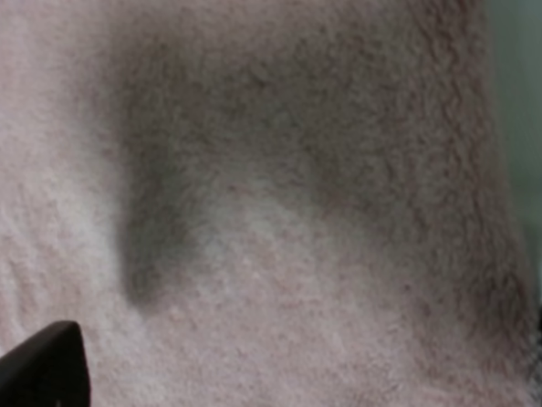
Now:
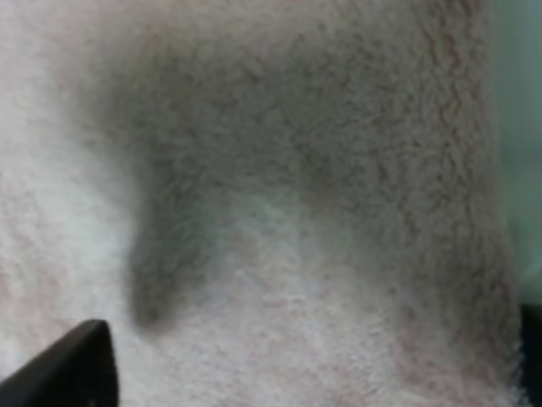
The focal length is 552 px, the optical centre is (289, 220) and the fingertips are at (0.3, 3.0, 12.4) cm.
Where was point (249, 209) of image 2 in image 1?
[263, 212]
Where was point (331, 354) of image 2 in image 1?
[350, 353]
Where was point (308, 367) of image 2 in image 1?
[328, 366]
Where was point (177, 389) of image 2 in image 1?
[201, 391]
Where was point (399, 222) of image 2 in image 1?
[409, 219]
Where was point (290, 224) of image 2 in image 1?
[303, 226]
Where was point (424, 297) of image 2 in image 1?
[439, 292]
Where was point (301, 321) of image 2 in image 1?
[318, 321]
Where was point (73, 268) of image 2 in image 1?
[94, 276]
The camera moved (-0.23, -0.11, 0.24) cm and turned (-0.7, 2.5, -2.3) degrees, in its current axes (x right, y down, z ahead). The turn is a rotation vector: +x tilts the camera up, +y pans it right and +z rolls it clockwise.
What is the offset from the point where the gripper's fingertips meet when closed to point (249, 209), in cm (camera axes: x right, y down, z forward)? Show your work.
Same point in image 1: (263, 212)
Lens distortion: small
With the camera's turn undone = (263, 212) rotated by (0.7, -2.5, 2.3) degrees = (239, 204)
Disparity in x = 239 - 249 = -10 px
Pixels from centre = 239 - 289 = -50 px
Depth = (focal length * move right - pixels from centre * move ahead) / disparity = (552 * (-0.23) - (-50) * 0.24) / (-10) = (-126.96 - (-12)) / (-10) = -114.96 / (-10) = 11.5 cm
Right of the camera = (x - centre x) * depth / focal length = (249 - 289) * 11.5 / 552 = -0.8 cm
Down from the camera = (y - centre y) * depth / focal length = (209 - 220) * 11.5 / 552 = -0.2 cm
From the fingertips = (right, down, depth) - fingertips = (-0.8, -0.2, 11.5) - (0.3, 3.0, 12.4) = (-1.1, -3.2, -0.9) cm
Would closing now pinch that exact spot? no
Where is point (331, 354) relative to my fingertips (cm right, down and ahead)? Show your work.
Same point in image 1: (350, 353)
Lens distortion: small
With the camera's turn undone = (350, 353) rotated by (0.7, -2.5, 2.3) degrees = (320, 347)
Disparity in x = 320 - 331 = -11 px
Pixels from centre = 320 - 289 = 31 px
Depth = (focal length * move right - pixels from centre * move ahead) / disparity = (552 * (-0.23) - 31 * 0.24) / (-11) = (-126.96 - 7.44) / (-11) = -134.4 / (-11) = 12.2 cm
Right of the camera = (x - centre x) * depth / focal length = (331 - 289) * 12.2 / 552 = 0.9 cm
Down from the camera = (y - centre y) * depth / focal length = (354 - 220) * 12.2 / 552 = 3.0 cm
From the fingertips = (right, down, depth) - fingertips = (0.9, 3.0, 12.2) - (0.3, 3.0, 12.4) = (0.6, 0.0, -0.2) cm
Would closing now pinch that exact spot? yes
